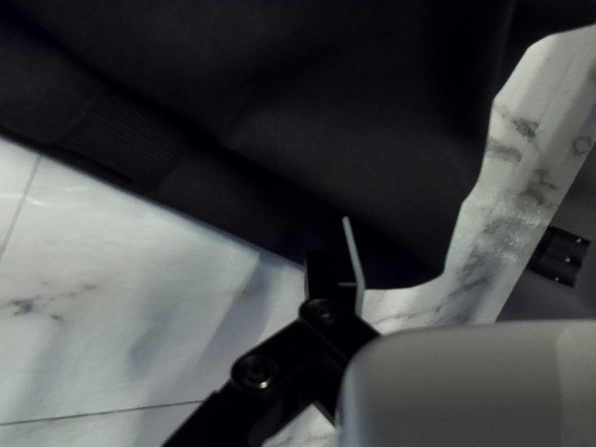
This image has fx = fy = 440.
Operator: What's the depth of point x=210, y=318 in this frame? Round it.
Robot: 17 centimetres
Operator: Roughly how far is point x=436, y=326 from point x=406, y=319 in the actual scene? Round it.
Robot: 6 centimetres
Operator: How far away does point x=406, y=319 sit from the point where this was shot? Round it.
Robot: 31 centimetres
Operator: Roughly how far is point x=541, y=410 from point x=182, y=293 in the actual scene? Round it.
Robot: 12 centimetres
